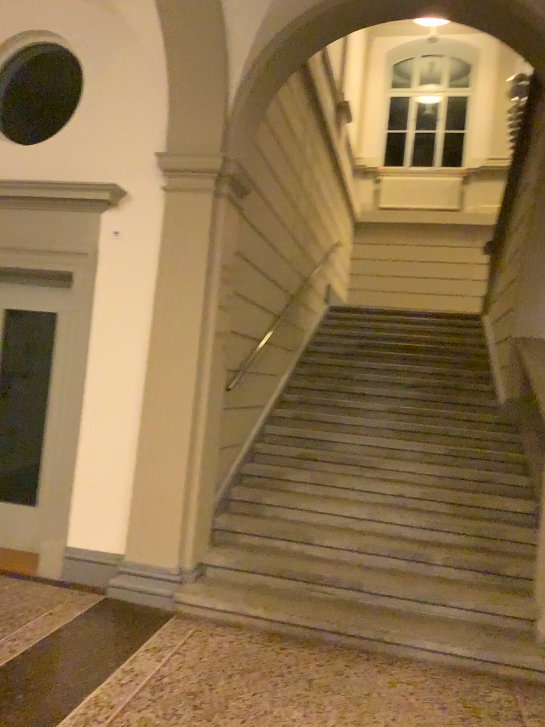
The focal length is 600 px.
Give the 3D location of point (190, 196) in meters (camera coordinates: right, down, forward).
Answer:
(-0.55, -1.09, 4.11)

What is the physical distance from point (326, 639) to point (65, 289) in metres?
3.13

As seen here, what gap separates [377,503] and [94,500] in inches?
83.7

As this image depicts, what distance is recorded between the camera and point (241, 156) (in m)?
4.19

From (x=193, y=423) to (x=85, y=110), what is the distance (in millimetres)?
2439

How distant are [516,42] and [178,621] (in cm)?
427

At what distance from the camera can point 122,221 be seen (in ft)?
14.2

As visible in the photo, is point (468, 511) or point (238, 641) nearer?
point (238, 641)

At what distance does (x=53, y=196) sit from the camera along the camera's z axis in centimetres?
432

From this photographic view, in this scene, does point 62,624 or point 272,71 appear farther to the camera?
point 272,71

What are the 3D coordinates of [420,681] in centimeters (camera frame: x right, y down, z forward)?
(79, 173, 322)

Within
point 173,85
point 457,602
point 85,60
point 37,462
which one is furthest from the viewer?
point 37,462

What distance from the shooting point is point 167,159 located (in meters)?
4.13

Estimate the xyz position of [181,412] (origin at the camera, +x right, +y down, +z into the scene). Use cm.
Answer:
(-60, 37, 403)

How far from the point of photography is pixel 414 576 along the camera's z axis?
4.02 m

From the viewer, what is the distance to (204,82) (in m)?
4.04

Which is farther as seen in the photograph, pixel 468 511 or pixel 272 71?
pixel 468 511

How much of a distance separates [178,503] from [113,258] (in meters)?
1.77

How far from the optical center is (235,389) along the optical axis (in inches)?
185

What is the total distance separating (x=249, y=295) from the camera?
464 centimetres

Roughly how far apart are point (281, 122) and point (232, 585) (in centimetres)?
350

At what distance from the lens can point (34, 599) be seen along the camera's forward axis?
12.2ft

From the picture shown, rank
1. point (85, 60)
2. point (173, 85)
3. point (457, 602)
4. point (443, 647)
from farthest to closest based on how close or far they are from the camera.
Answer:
1. point (85, 60)
2. point (173, 85)
3. point (457, 602)
4. point (443, 647)
